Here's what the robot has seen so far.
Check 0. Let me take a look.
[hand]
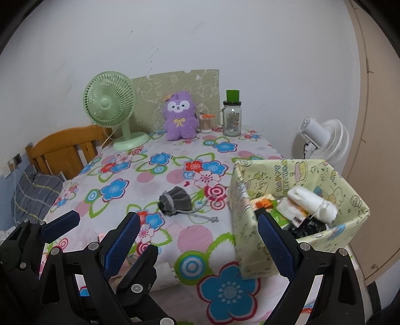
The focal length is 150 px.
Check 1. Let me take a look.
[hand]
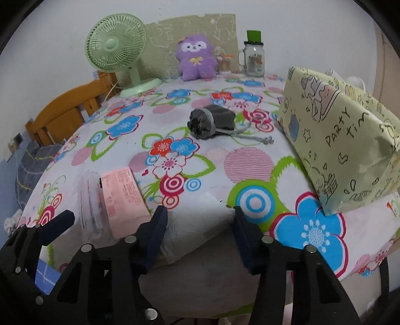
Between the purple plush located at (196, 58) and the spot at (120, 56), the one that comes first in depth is the spot at (120, 56).
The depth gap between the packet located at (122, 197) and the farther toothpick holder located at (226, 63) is 0.346 m.
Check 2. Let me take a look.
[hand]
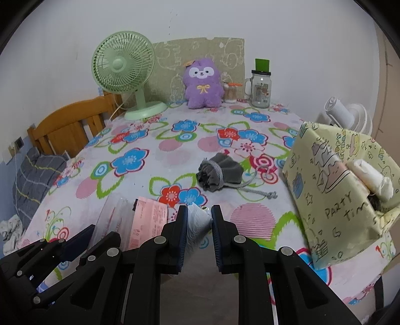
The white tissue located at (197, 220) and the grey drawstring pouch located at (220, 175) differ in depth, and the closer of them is the white tissue.
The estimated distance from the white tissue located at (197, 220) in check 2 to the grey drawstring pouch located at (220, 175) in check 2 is 0.099 m.
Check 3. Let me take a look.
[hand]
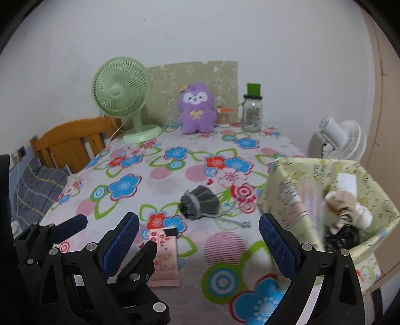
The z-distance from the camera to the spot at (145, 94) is 0.442 m.
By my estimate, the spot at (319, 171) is 0.190 m from the camera.
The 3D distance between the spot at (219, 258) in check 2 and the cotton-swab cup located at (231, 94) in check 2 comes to 0.594 m.
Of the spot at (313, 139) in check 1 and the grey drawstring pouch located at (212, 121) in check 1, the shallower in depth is the spot at (313, 139) in check 1.
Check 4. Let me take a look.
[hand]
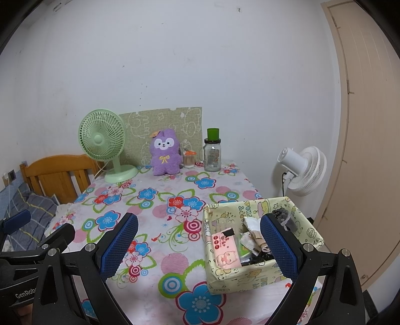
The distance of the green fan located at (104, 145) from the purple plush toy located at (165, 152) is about 0.272 m.
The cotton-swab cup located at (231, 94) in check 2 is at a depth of 0.540 m.
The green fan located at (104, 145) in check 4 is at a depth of 0.515 m.
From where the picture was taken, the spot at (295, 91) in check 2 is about 0.566 m away.
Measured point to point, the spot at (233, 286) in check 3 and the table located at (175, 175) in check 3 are 0.261 m apart.
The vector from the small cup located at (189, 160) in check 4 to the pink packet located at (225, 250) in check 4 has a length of 0.538 m.
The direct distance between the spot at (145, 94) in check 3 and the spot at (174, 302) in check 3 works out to 0.533 m.
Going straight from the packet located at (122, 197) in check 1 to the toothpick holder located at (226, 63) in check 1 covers 0.591 m.
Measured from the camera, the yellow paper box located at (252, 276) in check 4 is 0.175 m away.
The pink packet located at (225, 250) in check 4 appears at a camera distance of 0.241 m.
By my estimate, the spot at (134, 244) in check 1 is 0.070 m from the camera.
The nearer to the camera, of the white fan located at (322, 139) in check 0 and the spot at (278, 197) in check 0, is the spot at (278, 197) in check 0.
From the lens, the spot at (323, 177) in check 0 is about 0.230 m away.
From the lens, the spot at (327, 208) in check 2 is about 0.106 m away.
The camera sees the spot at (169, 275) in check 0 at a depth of 0.168 m.
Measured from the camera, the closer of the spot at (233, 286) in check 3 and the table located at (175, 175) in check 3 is the spot at (233, 286) in check 3.
